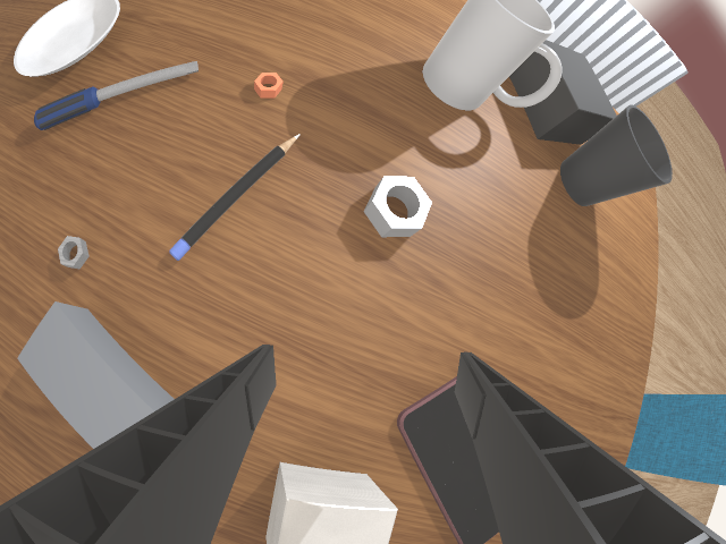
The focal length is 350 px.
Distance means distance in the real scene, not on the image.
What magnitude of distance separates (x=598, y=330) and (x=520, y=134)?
214mm

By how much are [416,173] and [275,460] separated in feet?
0.756

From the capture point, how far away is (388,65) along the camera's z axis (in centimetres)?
28.2

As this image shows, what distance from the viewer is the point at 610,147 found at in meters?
0.244

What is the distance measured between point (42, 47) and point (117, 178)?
204 millimetres

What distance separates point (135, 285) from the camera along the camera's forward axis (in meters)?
0.192

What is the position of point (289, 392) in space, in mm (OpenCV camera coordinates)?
(-46, 76, 208)

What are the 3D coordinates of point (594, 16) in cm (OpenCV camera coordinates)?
(38.7, -42.7, 38.2)

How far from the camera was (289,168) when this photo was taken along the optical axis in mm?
236

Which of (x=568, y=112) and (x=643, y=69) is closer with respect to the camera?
(x=568, y=112)

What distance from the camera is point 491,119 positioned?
0.304 m

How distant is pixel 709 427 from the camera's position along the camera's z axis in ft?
2.947

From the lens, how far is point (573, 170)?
29.8 cm

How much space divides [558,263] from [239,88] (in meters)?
0.315

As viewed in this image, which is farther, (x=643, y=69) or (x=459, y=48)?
(x=643, y=69)

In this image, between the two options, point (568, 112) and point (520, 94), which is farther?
point (520, 94)

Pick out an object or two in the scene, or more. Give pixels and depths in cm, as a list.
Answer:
- screwdriver [94,96]: 18.8 cm
- nut [407,197]: 24.8 cm
- pen [229,198]: 21.2 cm
- block [328,508]: 14.5 cm
- phone [449,464]: 21.8 cm

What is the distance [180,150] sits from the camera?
21.6cm
